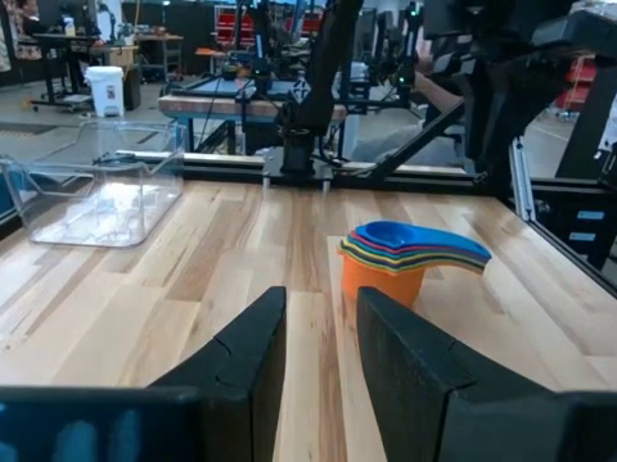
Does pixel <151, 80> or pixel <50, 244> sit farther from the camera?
That's pixel <151, 80>.

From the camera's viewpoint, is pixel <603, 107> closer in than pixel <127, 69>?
Yes

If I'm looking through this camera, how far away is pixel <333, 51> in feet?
I'd estimate 2.1 feet.

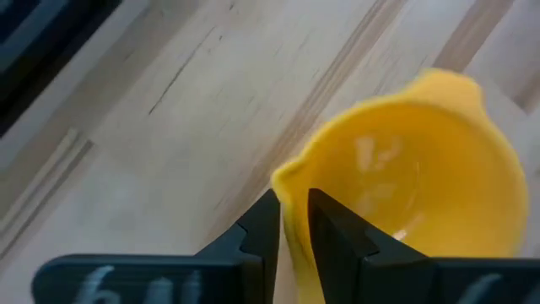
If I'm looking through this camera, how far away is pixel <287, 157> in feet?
I'd estimate 0.4 feet.

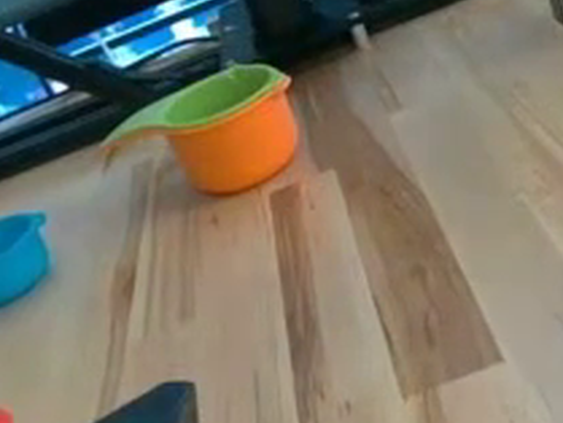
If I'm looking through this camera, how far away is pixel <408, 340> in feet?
I'd estimate 1.2 feet.

